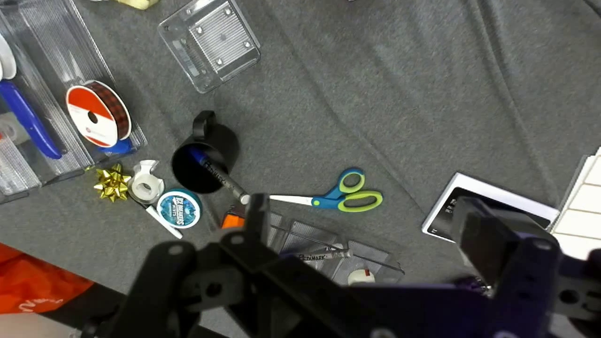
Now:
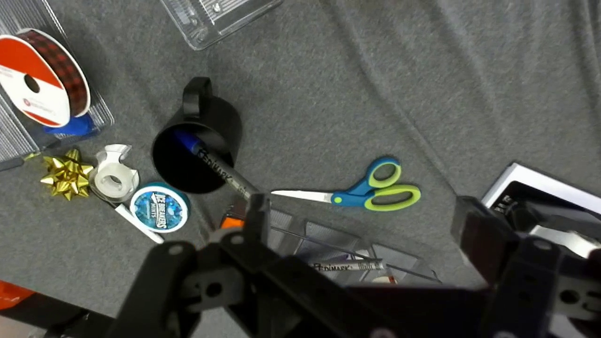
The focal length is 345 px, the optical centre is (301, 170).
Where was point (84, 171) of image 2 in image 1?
[125, 179]
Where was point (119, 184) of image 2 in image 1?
[149, 190]
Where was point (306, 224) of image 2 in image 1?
[293, 223]
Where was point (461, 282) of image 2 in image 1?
[428, 275]
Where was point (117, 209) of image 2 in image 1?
[147, 209]
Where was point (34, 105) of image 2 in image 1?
[92, 132]
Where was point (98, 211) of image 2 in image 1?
[134, 211]
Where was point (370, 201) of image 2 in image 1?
[342, 203]
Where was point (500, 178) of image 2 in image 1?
[448, 185]
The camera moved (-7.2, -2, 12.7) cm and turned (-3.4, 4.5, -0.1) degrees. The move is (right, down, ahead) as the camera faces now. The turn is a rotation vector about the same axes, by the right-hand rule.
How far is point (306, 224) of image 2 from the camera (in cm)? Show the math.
In image 1: (293, 223)
Lens distortion: small
Corrected for the turn = (293, 223) rotated by (3.4, -4.5, 0.1) degrees = (266, 202)
Parallax in x = 266 - 306 = -40 px
Pixels from centre = 266 - 301 = -35 px
Depth = (focal length * move right - pixels from centre * move ahead) / parallax = (345 * (-7.2) - (-35) * 12.7) / (-40) = (-2484 - (-444.5)) / (-40) = -2039.5 / (-40) = 51.0 cm
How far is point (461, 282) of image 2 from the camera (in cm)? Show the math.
In image 1: (428, 275)
Lens distortion: small
Corrected for the turn = (428, 275) rotated by (3.4, -4.5, 0.1) degrees = (396, 251)
Parallax in x = 396 - 461 = -65 px
Pixels from centre = 396 - 301 = 95 px
Depth = (focal length * move right - pixels from centre * move ahead) / parallax = (345 * (-7.2) - 95 * 12.7) / (-65) = (-2484 - 1206.5) / (-65) = -3690.5 / (-65) = 56.8 cm
